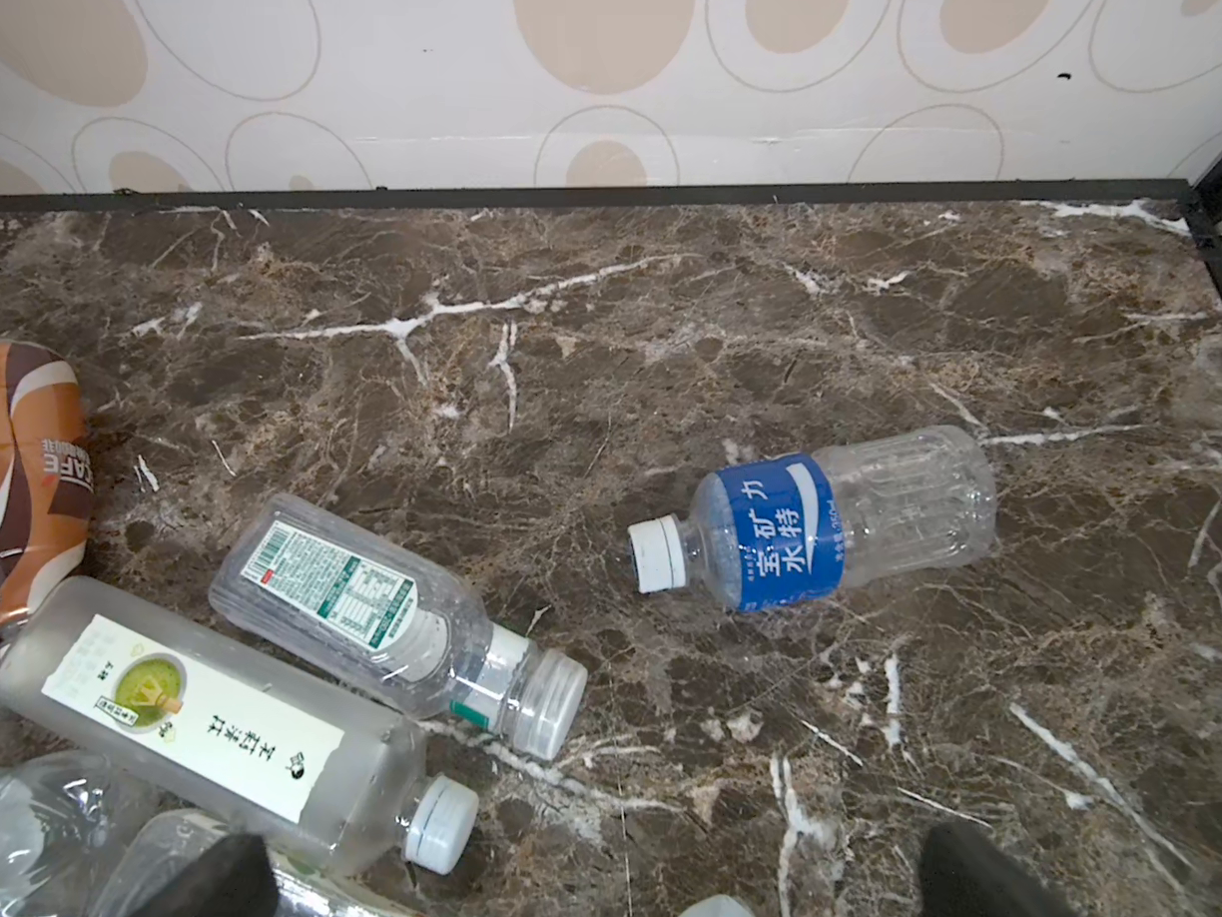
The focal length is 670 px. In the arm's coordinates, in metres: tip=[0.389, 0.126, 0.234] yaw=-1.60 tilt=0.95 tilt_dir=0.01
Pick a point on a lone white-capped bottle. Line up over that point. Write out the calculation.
Lone white-capped bottle: at (810, 529)
Spot straight below the gripper: (617, 860)
Offset right in the image: about 0.086 m
Offset up in the image: about 0.115 m
Image right, in the arm's axes = (cos(yaw), sin(yaw)) = (cos(-1.60), sin(-1.60)) = (-0.029, -1.000)
Image up, in the arm's axes = (-sin(yaw), cos(yaw)) = (1.000, -0.029)
Move = offset right * image right + offset up * image up = 0.086 * (-0.029, -1.000) + 0.115 * (1.000, -0.029) = (0.113, -0.089) m
Goal = tip + move = (0.389, 0.126) + (0.113, -0.089) = (0.502, 0.037) m
Length of the move = sqrt(0.113^2 + (-0.089)^2) = 0.144 m
Lined up to begin with (within 0.02 m)? 0.144 >= 0.02, so no
